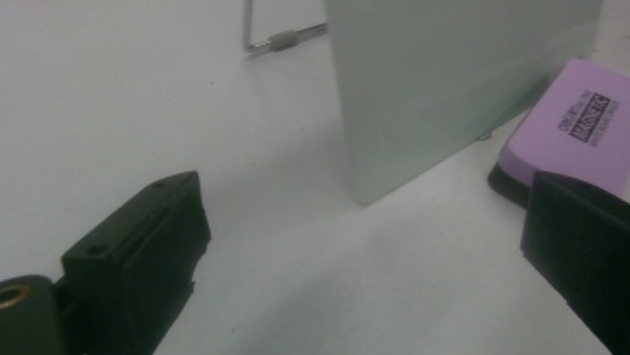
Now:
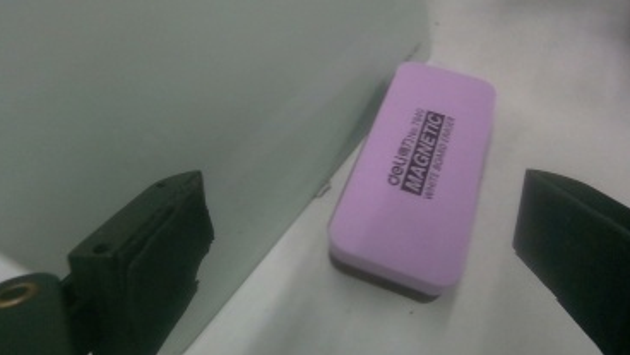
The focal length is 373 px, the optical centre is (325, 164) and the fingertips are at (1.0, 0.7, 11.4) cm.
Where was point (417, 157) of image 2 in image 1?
[584, 119]
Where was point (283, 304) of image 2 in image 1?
[447, 198]
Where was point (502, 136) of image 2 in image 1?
out of view
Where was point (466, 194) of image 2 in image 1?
[627, 152]
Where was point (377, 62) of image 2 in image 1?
[543, 62]
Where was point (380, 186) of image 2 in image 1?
[551, 128]
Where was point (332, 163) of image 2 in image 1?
[495, 121]
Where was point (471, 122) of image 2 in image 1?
out of view
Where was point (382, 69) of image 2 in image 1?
[547, 67]
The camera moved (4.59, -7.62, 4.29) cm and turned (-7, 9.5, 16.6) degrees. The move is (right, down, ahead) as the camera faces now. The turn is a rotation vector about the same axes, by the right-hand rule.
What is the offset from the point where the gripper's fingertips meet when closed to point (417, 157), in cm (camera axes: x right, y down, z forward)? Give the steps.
Match in image 1: (584, 119)
Lens distortion: small
Without the rotation = (584, 119) rotated by (7, -9.5, -16.6) degrees = (481, 18)
Shift in y = 18 - 157 = -139 px
Pixels from centre = 18 - 164 = -146 px
Depth = (focal length · move down - pixels from centre · move ahead) / shift = (373 · (-7.62) - (-146) · 4.29) / (-139) = (-2842.26 - (-626.34)) / (-139) = -2215.92 / (-139) = 15.9 cm
Right of the camera = (x - centre x) · depth / focal length = (417 - 325) · 15.9 / 373 = 3.9 cm
Down from the camera = (y - centre y) · depth / focal length = (157 - 164) · 15.9 / 373 = -0.3 cm
From the fingertips = (right, down, depth) - fingertips = (3.9, -0.3, 15.9) - (1.0, 0.7, 11.4) = (2.9, -1.0, 4.5) cm
Would the fingertips close on that exact spot? no
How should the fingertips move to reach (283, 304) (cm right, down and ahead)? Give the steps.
Match in image 1: (447, 198)
Lens distortion: small
Without the rotation = (447, 198) rotated by (7, -9.5, -16.6) degrees = (380, 126)
Shift in y = 126 - 304 = -178 px
Pixels from centre = 126 - 164 = -38 px
Depth = (focal length · move down - pixels from centre · move ahead) / shift = (373 · (-7.62) - (-38) · 4.29) / (-178) = (-2842.26 - (-163.02)) / (-178) = -2679.24 / (-178) = 15.1 cm
Right of the camera = (x - centre x) · depth / focal length = (283 - 325) · 15.1 / 373 = -1.7 cm
Down from the camera = (y - centre y) · depth / focal length = (304 - 164) · 15.1 / 373 = 5.7 cm
From the fingertips = (right, down, depth) - fingertips = (-1.7, 5.7, 15.1) - (1.0, 0.7, 11.4) = (-2.7, 5.0, 3.7) cm
Would the fingertips close on that exact spot? no
